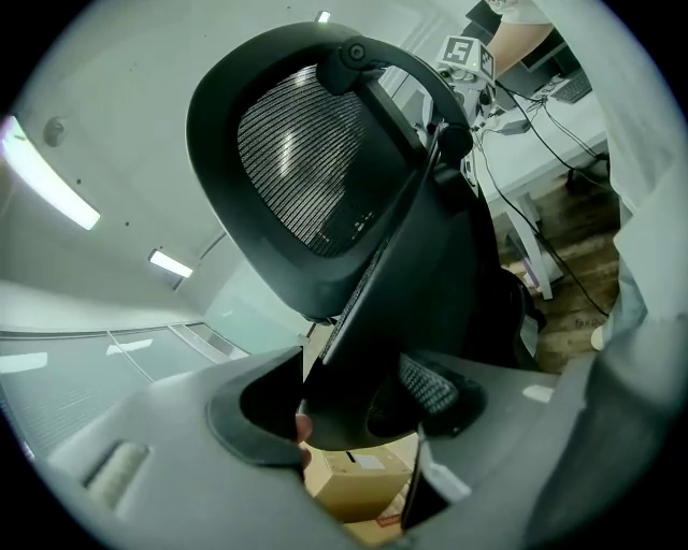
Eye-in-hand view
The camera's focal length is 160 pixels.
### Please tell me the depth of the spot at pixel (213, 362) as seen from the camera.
About 164.7 cm from the camera.

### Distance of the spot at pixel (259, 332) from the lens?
The camera is 303.0 cm from the spot at pixel (259, 332).

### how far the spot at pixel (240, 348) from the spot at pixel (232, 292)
Best guess: 117.9 cm.

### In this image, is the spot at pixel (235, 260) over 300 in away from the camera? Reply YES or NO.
NO

